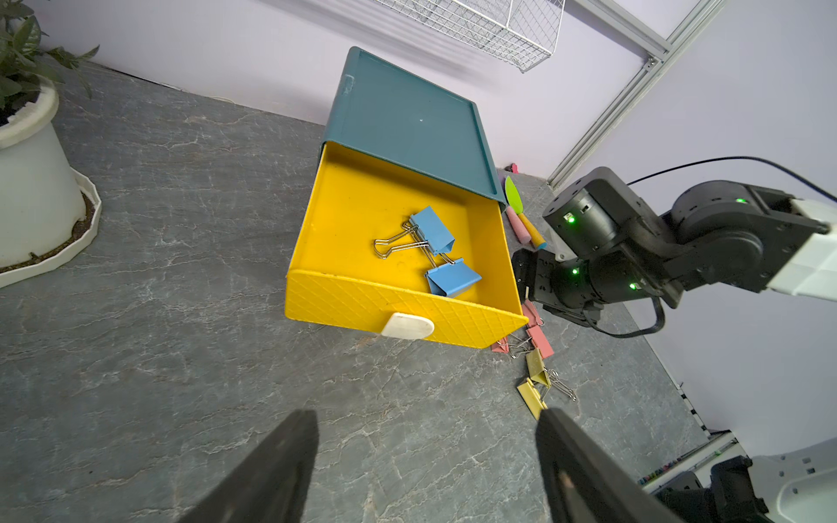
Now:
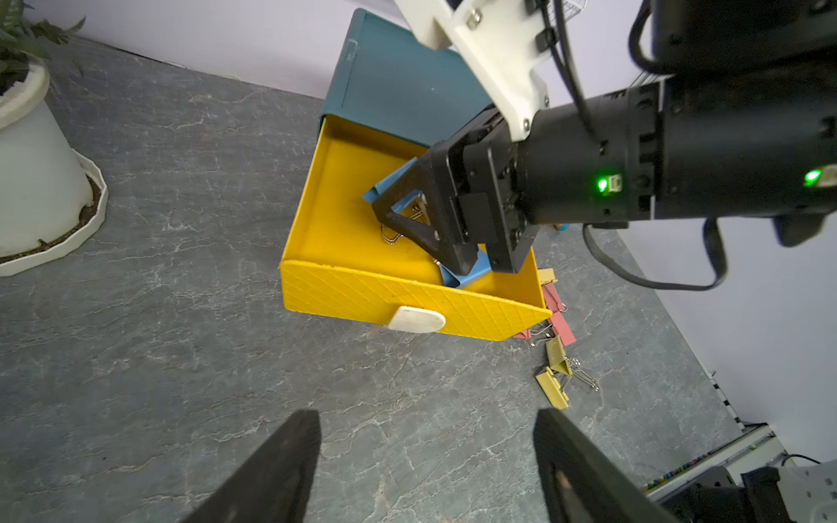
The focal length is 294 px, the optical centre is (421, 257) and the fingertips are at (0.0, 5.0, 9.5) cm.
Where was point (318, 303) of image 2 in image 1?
[317, 311]
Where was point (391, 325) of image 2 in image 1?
[384, 332]
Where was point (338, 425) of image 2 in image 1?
[327, 435]
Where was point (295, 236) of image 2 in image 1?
[299, 248]
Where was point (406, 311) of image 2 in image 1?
[399, 317]
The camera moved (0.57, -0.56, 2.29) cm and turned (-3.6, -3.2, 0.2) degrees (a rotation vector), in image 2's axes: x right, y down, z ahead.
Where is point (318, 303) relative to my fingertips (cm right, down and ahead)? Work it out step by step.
Same point in image 1: (317, 311)
Lens distortion: small
Corrected for the turn = (317, 311) rotated by (3.6, 3.2, -0.2) degrees = (336, 292)
Disparity in x = 336 - 318 = 18 px
Pixels from centre = 336 - 421 = -85 px
Depth = (focal length × move right - pixels from centre × move ahead) / disparity = (294 × 0.57 - (-85) × 2.29) / 18 = (167.58 - (-194.65)) / 18 = 362.23 / 18 = 20.1 cm
Right of the camera ≈ -7.1 cm
Down from the camera ≈ 2.9 cm
From the fingertips = (right, down, depth) - fingertips = (-7.1, 2.9, 20.1) - (0.0, 5.0, 9.5) = (-7.1, -2.1, 10.6) cm
Would the fingertips close on that exact spot? no
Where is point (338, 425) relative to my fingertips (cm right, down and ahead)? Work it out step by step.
Same point in image 1: (327, 435)
Lens distortion: small
Corrected for the turn = (327, 435) rotated by (3.6, 3.2, -0.2) degrees = (348, 408)
Disparity in y = 408 - 425 = -17 px
Pixels from centre = 408 - 257 = 151 px
Depth = (focal length × move down - pixels from centre × move ahead) / disparity = (294 × (-0.56) - 151 × 2.29) / (-17) = (-164.64 - 345.79) / (-17) = -510.43 / (-17) = 30.0 cm
Right of the camera ≈ -8.6 cm
Down from the camera ≈ 16.0 cm
From the fingertips = (right, down, depth) - fingertips = (-8.6, 16.0, 30.0) - (0.0, 5.0, 9.5) = (-8.6, 11.0, 20.5) cm
Would the fingertips close on that exact spot? no
